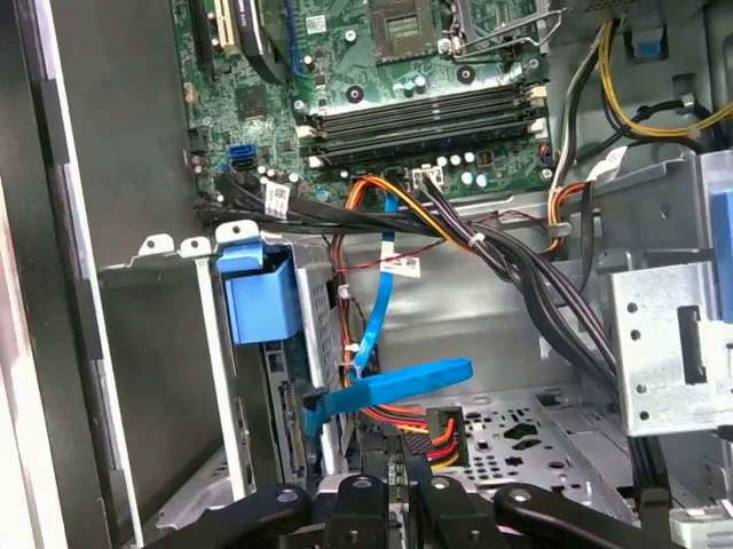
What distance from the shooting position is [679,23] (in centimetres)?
29.3

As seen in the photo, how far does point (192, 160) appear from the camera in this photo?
308 millimetres

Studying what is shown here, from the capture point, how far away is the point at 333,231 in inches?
10.18

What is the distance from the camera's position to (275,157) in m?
0.314

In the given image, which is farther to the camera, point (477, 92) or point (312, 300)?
point (477, 92)

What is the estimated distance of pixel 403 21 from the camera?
0.300 m

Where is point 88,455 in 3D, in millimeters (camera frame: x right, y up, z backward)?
(-105, -67, -171)

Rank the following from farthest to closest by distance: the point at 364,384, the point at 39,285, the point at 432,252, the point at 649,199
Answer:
1. the point at 432,252
2. the point at 649,199
3. the point at 39,285
4. the point at 364,384

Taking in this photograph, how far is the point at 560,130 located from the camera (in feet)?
0.981

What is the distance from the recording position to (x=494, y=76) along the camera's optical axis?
29.8cm

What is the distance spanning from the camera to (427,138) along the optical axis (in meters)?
0.283

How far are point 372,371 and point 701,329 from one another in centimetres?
18.0

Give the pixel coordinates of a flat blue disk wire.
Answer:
(395, 388)

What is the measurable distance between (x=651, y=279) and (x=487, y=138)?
0.525 ft

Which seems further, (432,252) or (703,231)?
(432,252)

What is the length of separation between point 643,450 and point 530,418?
0.117m

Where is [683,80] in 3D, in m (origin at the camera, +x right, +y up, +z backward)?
(0.210, 0.131, -0.295)

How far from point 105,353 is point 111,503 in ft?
0.193
